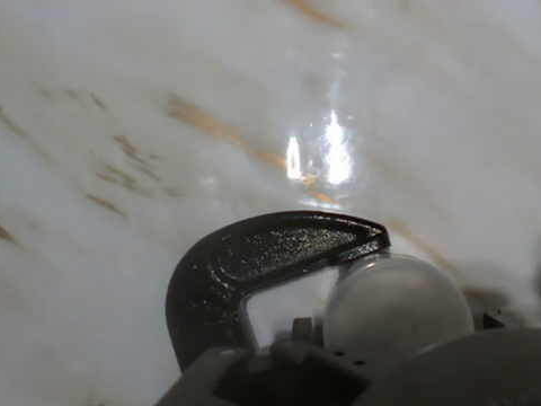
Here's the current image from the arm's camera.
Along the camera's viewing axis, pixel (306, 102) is 31.0 centimeters out.
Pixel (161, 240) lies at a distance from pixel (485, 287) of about 19.6 centimeters.
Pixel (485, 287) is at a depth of 29.3 centimeters.
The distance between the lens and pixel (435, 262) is 29.7 centimeters.
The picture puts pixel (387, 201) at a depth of 30.2 centimeters.
